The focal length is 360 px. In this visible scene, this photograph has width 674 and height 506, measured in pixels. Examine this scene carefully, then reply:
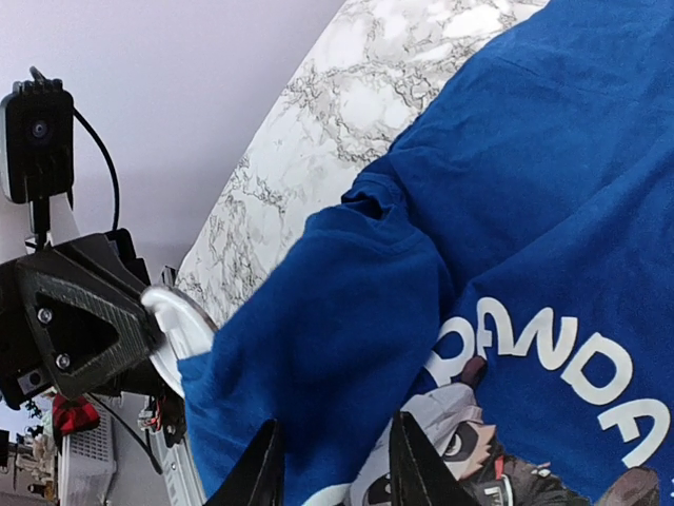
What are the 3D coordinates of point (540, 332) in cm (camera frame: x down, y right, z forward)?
(3.7, 9.5, 14.1)

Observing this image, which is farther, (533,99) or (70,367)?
(533,99)

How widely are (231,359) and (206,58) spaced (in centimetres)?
49.7

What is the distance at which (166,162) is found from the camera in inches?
19.58

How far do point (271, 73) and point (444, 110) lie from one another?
37.2cm

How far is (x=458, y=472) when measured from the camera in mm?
146

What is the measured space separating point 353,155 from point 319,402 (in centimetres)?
22.4

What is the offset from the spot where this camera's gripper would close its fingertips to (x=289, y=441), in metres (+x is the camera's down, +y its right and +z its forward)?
(0.005, -0.013, 0.004)

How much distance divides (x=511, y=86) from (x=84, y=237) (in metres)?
0.25

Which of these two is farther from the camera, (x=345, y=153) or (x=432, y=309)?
(x=345, y=153)

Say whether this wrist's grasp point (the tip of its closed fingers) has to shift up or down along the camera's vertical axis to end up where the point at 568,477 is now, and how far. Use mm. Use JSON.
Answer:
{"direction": "down", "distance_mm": 42}

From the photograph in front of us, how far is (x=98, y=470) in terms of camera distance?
1.660 feet

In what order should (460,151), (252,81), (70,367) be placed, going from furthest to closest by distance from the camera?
1. (252,81)
2. (460,151)
3. (70,367)

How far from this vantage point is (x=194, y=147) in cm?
50.5

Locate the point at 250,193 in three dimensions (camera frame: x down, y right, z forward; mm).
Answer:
(-68, -94, 422)

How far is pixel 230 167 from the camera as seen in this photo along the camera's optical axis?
1.774ft

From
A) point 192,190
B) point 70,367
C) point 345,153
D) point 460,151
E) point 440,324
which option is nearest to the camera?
point 70,367

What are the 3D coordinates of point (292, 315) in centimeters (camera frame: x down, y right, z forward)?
(2.1, -1.2, 11.4)

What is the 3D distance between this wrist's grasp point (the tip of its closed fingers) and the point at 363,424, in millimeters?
28

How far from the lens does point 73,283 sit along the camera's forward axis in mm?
109

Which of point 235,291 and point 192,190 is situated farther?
point 192,190

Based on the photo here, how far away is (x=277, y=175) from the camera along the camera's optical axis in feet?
1.26

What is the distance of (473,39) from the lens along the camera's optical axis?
9.09 inches

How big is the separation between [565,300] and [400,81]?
0.22 metres

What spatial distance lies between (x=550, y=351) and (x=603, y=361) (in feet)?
0.09

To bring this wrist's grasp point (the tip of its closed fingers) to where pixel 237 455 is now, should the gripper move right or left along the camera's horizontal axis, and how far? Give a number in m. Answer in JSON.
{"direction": "left", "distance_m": 0.027}

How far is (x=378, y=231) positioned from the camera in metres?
0.17
